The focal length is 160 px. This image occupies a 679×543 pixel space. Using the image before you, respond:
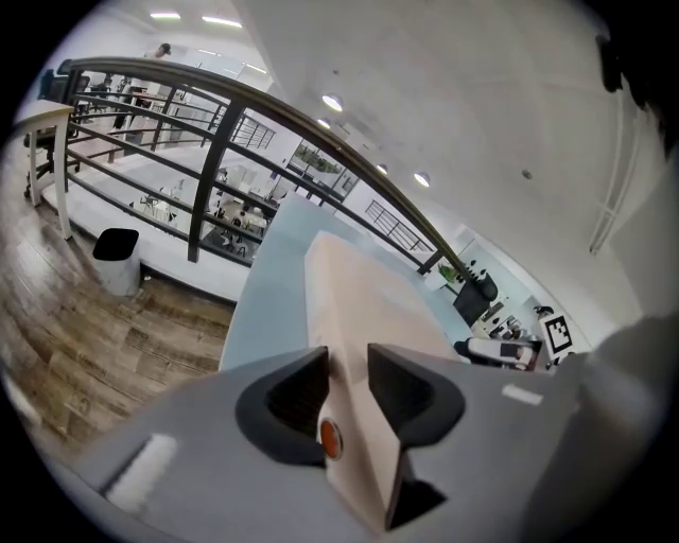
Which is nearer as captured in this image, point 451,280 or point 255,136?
point 451,280

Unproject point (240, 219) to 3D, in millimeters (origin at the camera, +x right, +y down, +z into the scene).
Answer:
(-3422, -1679, 4738)

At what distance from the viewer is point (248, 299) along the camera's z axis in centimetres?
15.0

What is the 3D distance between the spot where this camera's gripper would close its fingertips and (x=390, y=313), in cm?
8.8

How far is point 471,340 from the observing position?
172 mm

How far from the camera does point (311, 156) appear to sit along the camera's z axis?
5.61 meters

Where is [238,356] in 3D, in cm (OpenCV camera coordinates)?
(-8.2, 7.0, 10.4)

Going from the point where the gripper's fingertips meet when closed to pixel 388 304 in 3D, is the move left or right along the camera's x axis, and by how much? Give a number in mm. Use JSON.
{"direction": "right", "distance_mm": 52}

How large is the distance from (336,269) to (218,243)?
15.682 ft

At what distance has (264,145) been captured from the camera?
4.65m

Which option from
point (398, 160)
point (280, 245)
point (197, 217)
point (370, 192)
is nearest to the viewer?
point (280, 245)

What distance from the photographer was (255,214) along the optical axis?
528.6 cm

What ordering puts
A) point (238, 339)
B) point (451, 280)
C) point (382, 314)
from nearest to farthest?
point (238, 339), point (382, 314), point (451, 280)

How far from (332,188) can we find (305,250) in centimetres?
717.6

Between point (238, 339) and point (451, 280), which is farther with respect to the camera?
point (451, 280)

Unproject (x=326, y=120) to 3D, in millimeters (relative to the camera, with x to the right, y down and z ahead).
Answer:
(-520, -5039, 4236)

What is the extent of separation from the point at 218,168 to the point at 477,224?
185.69 inches

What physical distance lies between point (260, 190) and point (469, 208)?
716.6 cm

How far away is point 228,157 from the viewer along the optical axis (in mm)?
2724

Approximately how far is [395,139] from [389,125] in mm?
558

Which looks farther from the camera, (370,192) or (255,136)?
(370,192)

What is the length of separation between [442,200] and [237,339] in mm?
5578

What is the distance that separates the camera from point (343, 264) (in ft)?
0.67

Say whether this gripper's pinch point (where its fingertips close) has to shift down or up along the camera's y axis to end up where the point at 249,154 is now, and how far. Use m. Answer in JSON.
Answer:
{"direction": "up", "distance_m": 0.503}

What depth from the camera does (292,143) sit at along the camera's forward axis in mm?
4988

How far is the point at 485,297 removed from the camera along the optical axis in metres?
1.18

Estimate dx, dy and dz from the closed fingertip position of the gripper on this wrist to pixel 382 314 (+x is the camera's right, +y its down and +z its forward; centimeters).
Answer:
(3.7, -0.3, 5.9)
